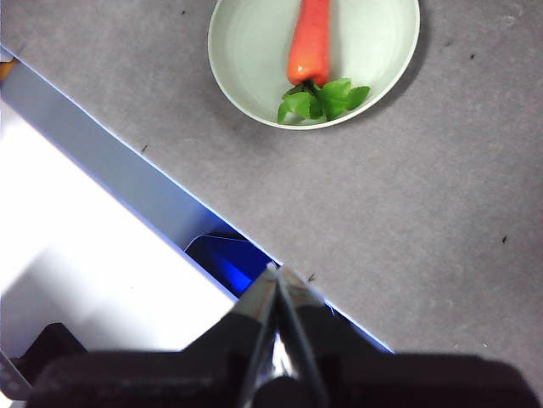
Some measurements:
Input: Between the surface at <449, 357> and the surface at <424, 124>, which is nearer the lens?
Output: It's the surface at <449, 357>.
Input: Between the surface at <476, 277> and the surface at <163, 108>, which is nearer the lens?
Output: It's the surface at <476, 277>.
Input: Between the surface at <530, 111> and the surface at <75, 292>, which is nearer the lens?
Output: It's the surface at <530, 111>.
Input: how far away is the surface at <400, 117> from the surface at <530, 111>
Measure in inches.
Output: Looks like 4.1 in.
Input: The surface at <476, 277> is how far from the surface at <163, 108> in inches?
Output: Somewhere around 13.3 in.
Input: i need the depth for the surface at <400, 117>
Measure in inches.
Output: About 13.8 in from the camera.
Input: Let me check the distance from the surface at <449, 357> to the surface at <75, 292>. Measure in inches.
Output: It's about 16.1 in.
